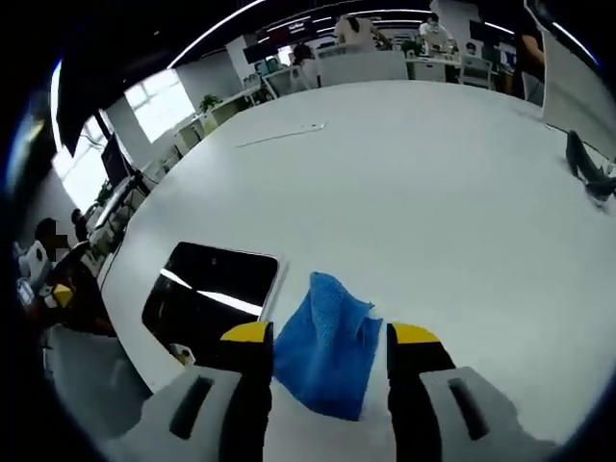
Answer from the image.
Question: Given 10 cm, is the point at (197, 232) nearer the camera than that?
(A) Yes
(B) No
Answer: B

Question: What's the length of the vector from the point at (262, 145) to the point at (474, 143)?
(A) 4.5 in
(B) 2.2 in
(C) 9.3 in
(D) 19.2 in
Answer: D

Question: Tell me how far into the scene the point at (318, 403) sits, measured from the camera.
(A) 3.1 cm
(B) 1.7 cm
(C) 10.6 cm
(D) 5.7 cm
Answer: C

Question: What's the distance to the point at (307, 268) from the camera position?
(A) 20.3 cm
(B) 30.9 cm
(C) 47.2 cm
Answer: A

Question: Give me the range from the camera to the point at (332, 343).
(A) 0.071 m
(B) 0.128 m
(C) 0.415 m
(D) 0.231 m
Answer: B

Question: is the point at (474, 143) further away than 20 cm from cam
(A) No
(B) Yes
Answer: B

